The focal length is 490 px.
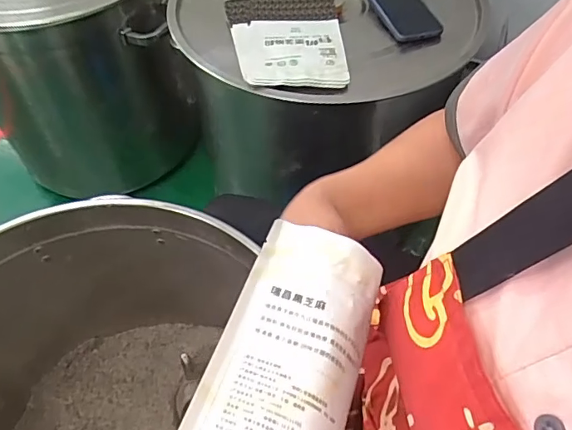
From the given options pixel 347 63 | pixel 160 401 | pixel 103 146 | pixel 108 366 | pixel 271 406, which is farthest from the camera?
pixel 103 146

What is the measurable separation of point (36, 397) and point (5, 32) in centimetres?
61.3

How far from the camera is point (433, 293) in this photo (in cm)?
26.3

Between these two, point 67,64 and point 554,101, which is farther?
point 67,64

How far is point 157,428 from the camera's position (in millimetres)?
778

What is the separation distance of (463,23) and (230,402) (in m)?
0.682

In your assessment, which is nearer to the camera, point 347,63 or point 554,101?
point 554,101

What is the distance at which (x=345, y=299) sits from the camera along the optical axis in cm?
28.7

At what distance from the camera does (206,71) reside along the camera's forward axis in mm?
675

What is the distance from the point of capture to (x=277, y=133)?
0.707 m

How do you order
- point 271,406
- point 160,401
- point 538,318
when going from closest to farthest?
point 538,318 → point 271,406 → point 160,401

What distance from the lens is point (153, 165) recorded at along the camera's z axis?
1.190m

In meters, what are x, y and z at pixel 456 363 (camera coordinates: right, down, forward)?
(0.080, 0.070, 0.238)

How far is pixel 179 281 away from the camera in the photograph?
77.8 centimetres

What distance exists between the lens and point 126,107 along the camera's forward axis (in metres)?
1.046

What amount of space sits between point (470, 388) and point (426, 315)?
44 millimetres

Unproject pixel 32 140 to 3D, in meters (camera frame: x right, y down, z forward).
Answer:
(-0.542, -0.160, 1.015)

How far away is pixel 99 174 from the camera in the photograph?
1123 millimetres

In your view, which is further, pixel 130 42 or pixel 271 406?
pixel 130 42

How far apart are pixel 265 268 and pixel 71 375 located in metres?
0.683

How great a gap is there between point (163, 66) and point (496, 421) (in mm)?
954

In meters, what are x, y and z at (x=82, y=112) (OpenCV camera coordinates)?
(-0.428, -0.215, 1.003)

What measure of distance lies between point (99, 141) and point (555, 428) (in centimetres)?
104.6
